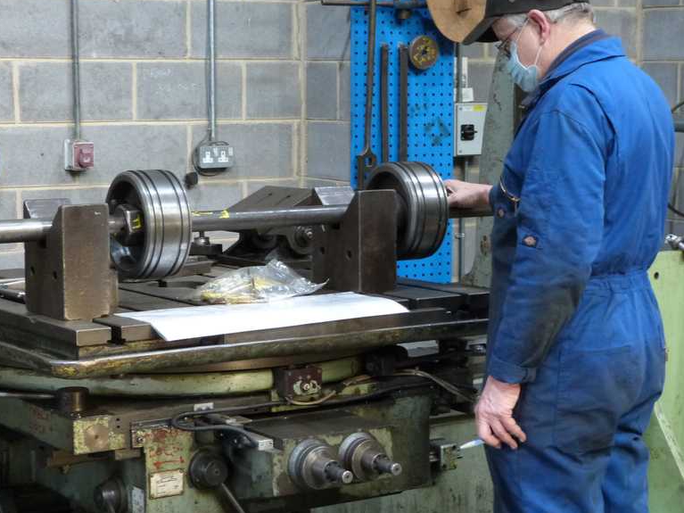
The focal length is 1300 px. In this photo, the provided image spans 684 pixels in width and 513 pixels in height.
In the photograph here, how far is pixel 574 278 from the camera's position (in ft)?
6.30

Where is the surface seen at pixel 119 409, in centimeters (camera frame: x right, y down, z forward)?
(-33, 23, 195)

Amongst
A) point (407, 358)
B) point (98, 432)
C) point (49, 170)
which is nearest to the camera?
point (98, 432)

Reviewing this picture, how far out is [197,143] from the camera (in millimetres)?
4137

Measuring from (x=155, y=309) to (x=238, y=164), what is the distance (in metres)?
2.10

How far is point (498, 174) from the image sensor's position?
3756 millimetres

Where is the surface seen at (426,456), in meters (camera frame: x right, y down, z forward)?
(0.14, 0.34, 2.19)

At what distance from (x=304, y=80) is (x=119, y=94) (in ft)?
2.14

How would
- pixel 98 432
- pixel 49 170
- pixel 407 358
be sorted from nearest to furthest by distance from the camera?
pixel 98 432
pixel 407 358
pixel 49 170

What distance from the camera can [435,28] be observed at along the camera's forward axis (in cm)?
418

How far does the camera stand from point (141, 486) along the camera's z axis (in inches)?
76.7

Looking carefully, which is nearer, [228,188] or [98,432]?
[98,432]

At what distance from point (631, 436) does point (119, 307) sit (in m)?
0.88

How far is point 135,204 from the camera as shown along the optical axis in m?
2.14

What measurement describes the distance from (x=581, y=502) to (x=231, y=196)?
236cm

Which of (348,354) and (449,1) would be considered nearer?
(348,354)

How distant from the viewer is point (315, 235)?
2.42 metres

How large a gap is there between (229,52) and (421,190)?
1901 millimetres

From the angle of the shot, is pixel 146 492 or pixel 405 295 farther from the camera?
pixel 405 295

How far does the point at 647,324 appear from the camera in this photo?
2.07 m

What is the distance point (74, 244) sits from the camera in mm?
1999

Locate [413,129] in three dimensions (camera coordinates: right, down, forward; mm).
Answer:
(230, -409, 4176)

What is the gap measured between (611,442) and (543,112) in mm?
539
